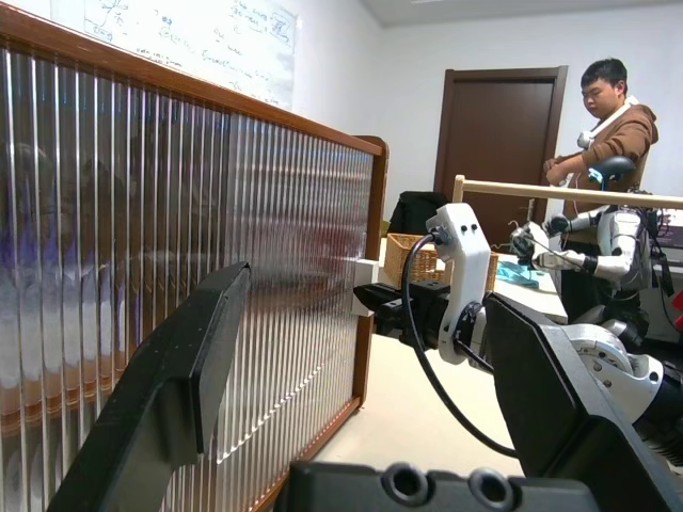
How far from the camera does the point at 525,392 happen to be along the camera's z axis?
87 millimetres

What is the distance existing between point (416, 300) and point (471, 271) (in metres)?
0.066

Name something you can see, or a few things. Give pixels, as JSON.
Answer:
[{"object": "person", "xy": [603, 118]}]

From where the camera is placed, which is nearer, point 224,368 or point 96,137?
point 224,368

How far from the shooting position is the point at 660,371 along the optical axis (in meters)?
0.308

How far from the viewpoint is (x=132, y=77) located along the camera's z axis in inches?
7.31

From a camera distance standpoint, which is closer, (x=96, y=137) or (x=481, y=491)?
(x=481, y=491)

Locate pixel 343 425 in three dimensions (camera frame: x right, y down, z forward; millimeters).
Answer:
(2, 204, 513)

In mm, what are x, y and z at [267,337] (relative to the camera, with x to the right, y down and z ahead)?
(-54, 57, 304)

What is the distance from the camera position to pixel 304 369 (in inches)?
14.88

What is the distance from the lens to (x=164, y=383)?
68mm

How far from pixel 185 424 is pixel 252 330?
21.7 centimetres

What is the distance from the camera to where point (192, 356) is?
0.070 m

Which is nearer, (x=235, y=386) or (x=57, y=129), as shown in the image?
(x=57, y=129)

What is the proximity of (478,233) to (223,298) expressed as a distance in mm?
291

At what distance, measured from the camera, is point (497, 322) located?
104mm

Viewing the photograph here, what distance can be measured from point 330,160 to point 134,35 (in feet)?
5.438

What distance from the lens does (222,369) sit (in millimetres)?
83
